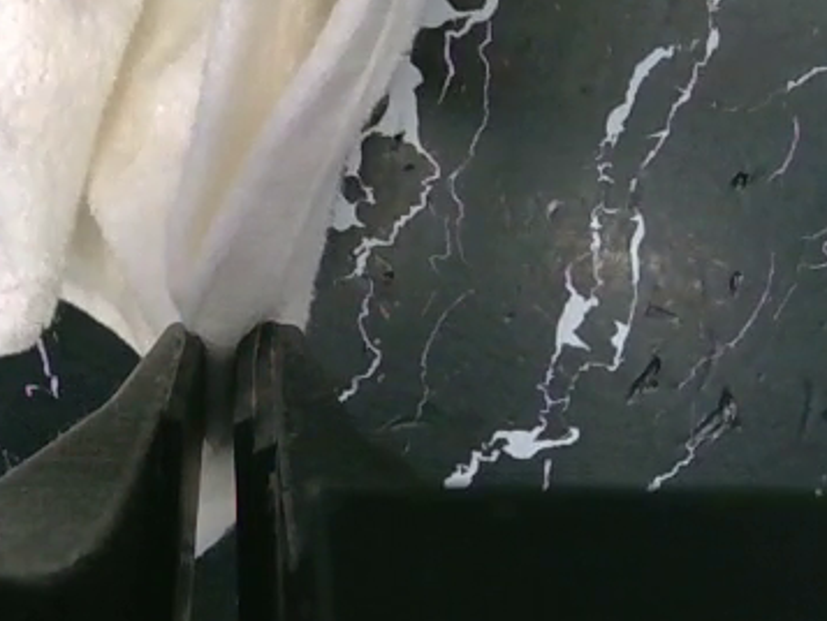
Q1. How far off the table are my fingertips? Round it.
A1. about 12 cm

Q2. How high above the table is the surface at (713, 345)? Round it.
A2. about 0 cm

